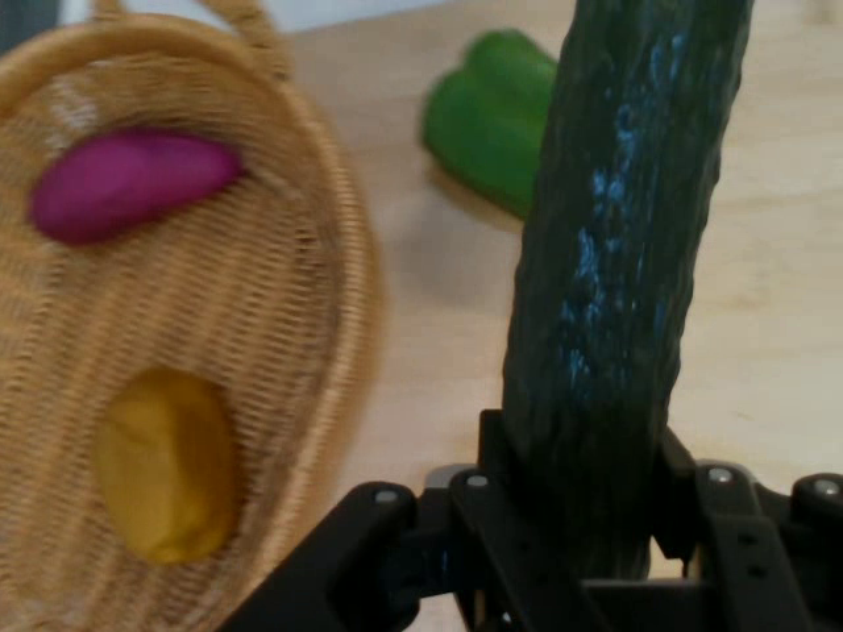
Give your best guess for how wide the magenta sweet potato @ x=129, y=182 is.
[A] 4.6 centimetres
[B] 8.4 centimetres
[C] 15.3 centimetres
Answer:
[A] 4.6 centimetres
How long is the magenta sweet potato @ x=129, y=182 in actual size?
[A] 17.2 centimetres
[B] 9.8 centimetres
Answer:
[B] 9.8 centimetres
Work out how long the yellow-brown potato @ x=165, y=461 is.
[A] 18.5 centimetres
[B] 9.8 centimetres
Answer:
[B] 9.8 centimetres
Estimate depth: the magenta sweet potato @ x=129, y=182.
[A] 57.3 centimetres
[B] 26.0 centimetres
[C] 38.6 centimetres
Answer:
[C] 38.6 centimetres
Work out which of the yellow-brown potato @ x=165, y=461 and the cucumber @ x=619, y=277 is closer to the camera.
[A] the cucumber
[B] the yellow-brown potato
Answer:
[A] the cucumber
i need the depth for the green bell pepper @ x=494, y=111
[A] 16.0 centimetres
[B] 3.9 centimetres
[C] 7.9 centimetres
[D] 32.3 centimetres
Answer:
[D] 32.3 centimetres
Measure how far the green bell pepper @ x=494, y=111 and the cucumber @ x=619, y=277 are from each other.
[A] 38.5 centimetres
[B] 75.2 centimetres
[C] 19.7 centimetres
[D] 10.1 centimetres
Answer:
[C] 19.7 centimetres
